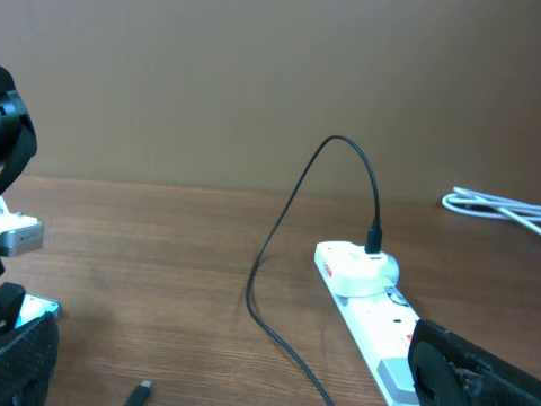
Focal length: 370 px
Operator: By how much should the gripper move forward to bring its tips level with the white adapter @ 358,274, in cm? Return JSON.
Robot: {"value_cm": 22.2}
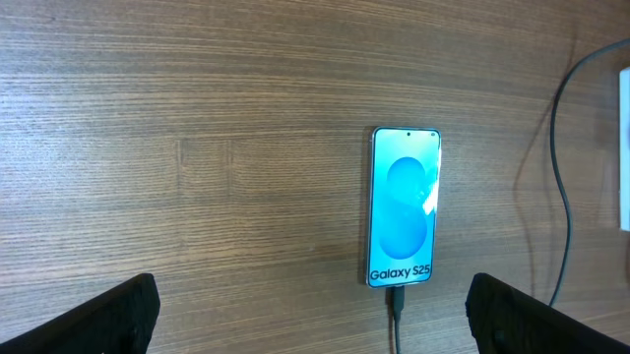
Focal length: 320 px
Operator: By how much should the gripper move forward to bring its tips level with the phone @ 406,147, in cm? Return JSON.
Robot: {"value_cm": 20.0}
